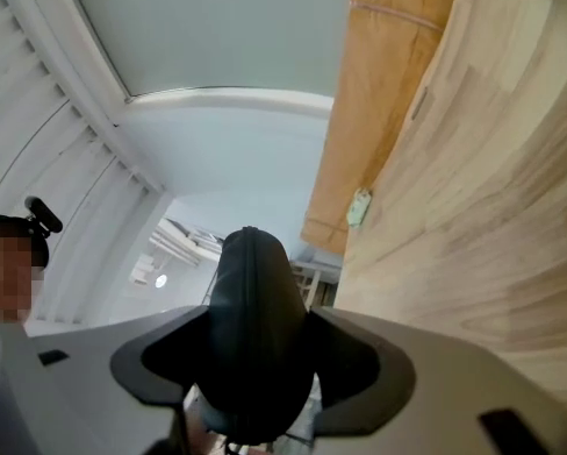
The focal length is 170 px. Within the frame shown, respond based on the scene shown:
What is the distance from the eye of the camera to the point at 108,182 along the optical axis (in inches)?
48.28

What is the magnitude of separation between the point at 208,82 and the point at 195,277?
6038 millimetres

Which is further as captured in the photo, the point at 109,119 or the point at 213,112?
the point at 109,119

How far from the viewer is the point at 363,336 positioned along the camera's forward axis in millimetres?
71

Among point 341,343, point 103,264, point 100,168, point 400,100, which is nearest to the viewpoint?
point 341,343

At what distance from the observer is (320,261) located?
166.2 centimetres

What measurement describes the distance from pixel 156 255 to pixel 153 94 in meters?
4.667

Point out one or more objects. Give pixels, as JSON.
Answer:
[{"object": "case", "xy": [252, 334]}]

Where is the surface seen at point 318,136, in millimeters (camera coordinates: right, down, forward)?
(171, -414, 754)

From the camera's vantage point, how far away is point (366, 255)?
0.640 metres

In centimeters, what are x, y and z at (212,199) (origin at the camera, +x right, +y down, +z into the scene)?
(-72.6, -28.5, 167.4)

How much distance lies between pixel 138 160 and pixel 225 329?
205.2cm

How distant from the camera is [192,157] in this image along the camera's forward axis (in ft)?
3.808

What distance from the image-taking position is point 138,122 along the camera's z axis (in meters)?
0.920

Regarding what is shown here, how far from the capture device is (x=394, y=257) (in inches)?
17.54

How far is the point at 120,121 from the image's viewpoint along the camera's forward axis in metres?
0.925

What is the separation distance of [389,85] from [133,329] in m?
0.760

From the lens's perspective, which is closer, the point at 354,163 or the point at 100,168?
the point at 354,163
